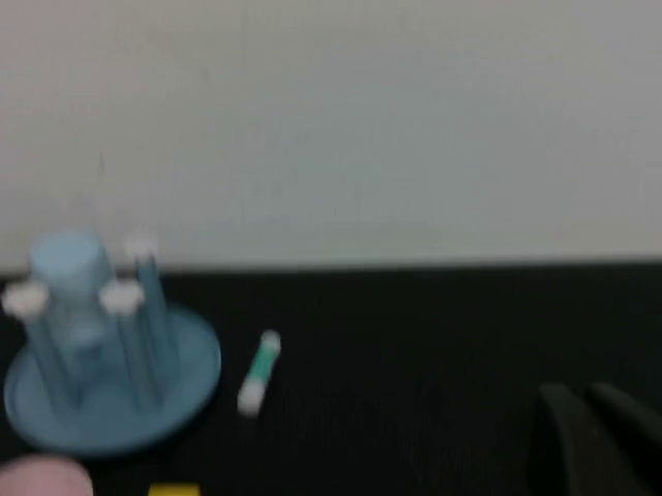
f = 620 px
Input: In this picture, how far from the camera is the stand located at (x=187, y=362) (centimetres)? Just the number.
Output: 53.9
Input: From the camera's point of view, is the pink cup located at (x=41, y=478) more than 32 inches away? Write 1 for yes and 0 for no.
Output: 0
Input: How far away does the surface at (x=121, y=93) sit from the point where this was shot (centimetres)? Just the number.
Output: 56.2
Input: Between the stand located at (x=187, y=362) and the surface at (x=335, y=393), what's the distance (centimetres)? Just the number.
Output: 13.0
